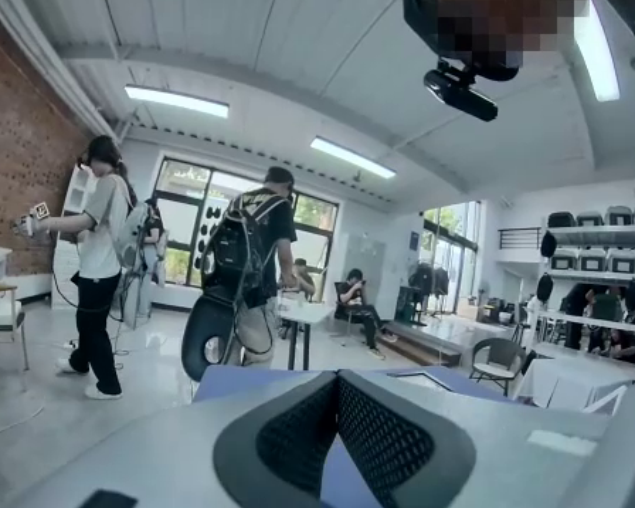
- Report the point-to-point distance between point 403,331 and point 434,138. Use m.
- Approximately 3.5 meters
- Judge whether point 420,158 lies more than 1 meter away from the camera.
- Yes
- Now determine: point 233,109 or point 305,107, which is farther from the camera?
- Point 233,109
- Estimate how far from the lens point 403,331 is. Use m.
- Approximately 4.0 meters
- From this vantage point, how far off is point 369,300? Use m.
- Approximately 4.6 meters
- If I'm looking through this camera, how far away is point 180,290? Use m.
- Approximately 3.8 meters
